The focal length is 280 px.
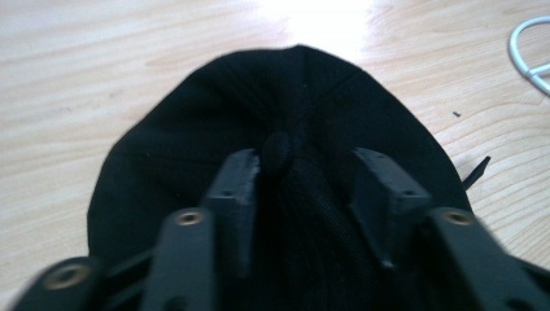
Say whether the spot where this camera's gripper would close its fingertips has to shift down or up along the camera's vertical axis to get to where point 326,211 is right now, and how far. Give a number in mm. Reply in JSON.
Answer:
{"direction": "down", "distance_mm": 24}

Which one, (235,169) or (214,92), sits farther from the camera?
(214,92)

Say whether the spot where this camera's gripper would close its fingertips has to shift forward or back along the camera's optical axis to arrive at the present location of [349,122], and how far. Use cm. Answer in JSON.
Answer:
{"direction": "forward", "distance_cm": 2.8}

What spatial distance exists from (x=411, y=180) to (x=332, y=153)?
0.049m

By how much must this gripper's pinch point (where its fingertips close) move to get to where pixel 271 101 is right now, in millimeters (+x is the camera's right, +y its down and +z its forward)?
(-6, -23, 35)

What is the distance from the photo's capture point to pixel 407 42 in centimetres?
26.9

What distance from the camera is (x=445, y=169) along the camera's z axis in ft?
0.416

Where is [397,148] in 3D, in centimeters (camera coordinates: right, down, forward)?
(5.7, -0.3, 13.0)

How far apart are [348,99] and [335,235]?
75 mm

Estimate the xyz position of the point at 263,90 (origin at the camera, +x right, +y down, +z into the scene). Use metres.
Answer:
(-0.006, -0.034, 0.146)

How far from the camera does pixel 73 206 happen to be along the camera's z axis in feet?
0.589

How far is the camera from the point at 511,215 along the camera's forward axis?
18.4 cm

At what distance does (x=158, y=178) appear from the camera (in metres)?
0.139

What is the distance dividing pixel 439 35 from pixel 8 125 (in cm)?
37.9

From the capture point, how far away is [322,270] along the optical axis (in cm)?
9.5

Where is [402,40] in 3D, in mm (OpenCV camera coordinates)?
(123, -111, 269)

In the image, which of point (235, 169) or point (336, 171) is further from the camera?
point (336, 171)

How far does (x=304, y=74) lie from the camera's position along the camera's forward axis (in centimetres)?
15.1

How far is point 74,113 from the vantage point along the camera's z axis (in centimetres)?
21.7

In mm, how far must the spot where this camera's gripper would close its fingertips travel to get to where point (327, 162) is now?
25

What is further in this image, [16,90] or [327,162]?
[16,90]

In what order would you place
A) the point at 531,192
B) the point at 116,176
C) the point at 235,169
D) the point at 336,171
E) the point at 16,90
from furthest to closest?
the point at 16,90 → the point at 531,192 → the point at 116,176 → the point at 336,171 → the point at 235,169

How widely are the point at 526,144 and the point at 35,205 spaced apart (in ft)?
1.143

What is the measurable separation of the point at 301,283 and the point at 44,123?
0.744ft

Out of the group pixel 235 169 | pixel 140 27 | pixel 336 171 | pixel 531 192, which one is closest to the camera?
pixel 235 169

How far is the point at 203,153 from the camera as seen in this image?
0.140 metres

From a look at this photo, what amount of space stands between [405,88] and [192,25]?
8.14 inches
